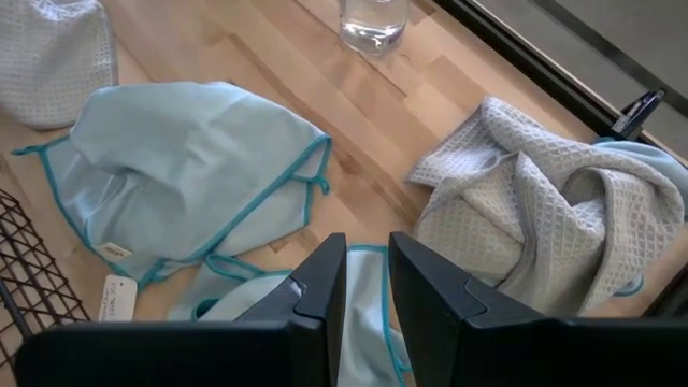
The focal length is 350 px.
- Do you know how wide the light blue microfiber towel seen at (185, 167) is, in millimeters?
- 229 mm.
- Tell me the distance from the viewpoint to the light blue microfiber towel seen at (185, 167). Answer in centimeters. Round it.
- 33 cm.
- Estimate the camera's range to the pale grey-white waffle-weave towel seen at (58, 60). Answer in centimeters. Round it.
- 42 cm.
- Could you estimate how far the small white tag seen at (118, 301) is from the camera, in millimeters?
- 347 mm.
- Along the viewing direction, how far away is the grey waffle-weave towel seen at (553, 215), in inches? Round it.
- 11 in.
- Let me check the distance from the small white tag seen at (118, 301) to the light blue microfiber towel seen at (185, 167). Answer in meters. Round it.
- 0.15 m.
